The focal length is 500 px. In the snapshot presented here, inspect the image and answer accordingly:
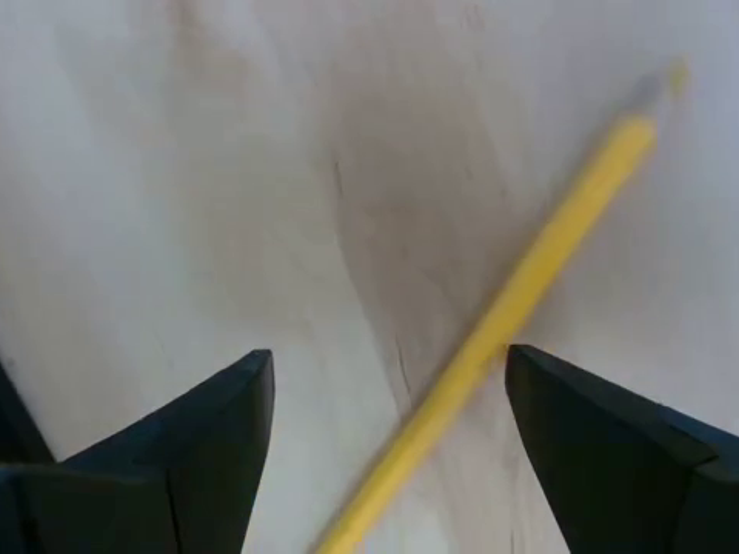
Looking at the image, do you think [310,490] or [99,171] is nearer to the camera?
[99,171]

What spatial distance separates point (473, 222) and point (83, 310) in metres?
0.10

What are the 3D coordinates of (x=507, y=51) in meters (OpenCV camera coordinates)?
(0.027, -0.045, 0.102)

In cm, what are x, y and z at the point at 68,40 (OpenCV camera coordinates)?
(-6.5, -5.1, 10.4)

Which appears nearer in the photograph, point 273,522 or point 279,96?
point 279,96

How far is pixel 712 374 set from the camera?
118 mm

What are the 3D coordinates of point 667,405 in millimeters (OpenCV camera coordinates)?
(70, 30, 121)

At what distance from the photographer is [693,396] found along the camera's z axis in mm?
120

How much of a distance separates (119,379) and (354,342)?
6.2cm

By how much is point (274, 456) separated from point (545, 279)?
81 mm

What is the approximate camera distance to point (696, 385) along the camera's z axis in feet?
0.39

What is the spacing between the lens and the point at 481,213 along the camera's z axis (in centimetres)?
11.0

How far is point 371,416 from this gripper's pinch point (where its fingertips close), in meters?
0.02

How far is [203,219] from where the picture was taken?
0.11 meters

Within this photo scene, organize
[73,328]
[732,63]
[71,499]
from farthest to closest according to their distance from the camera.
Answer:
[73,328]
[732,63]
[71,499]

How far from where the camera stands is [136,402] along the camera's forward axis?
126mm

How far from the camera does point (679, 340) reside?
117 millimetres

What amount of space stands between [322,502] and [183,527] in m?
0.08

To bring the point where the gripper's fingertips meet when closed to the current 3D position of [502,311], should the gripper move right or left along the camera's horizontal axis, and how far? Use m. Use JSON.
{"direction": "right", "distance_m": 0.026}

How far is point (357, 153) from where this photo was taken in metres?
0.11

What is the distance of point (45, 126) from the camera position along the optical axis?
10.8cm

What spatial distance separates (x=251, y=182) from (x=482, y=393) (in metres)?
0.07

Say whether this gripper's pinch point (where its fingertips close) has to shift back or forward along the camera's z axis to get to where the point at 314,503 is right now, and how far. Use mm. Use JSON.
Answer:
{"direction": "forward", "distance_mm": 23}

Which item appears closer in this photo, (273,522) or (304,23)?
(304,23)

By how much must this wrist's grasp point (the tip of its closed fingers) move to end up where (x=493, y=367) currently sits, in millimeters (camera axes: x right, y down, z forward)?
(25, 1, 10)

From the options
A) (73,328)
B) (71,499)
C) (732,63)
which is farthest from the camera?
(73,328)

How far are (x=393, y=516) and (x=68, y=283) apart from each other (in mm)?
103
